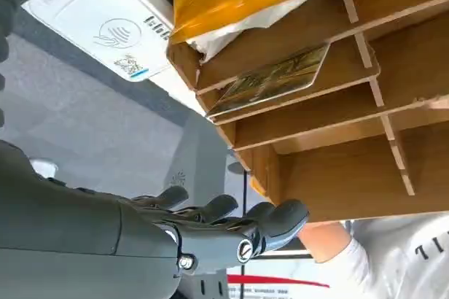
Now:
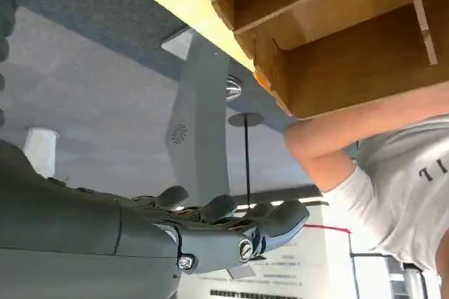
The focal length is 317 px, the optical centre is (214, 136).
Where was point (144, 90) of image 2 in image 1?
[148, 133]
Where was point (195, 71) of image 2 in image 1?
[200, 122]
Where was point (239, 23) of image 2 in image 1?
[239, 142]
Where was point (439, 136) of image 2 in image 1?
[435, 214]
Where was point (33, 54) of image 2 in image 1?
[45, 92]
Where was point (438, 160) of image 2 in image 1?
[434, 238]
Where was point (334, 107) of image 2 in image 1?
[323, 219]
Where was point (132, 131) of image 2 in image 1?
[132, 171]
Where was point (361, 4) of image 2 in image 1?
[350, 127]
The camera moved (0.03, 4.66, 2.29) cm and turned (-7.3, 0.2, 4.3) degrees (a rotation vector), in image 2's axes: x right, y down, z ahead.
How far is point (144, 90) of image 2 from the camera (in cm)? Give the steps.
Match in image 1: (148, 133)
Lens distortion: small
Corrected for the turn = (148, 133) rotated by (7.3, -0.2, -4.3) degrees = (145, 97)
Shift in y = 97 − 90 = 7 px, too small to triangulate
Depth ≈ 210.2 cm
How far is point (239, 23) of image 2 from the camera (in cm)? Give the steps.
Match in image 1: (239, 142)
Lens distortion: small
Corrected for the turn = (239, 142) rotated by (7.3, -0.2, -4.3) degrees = (237, 100)
Shift in y = 100 − 23 = 77 px
Pixels from centre = 100 − 136 = -36 px
Depth = (focal length × move down − pixels from centre × move ahead) / shift = (317 × 4.66 − (-36) × 2.29) / 77 = (1477.22 − (-82.44)) / 77 = 1559.66 / 77 = 20.3 cm
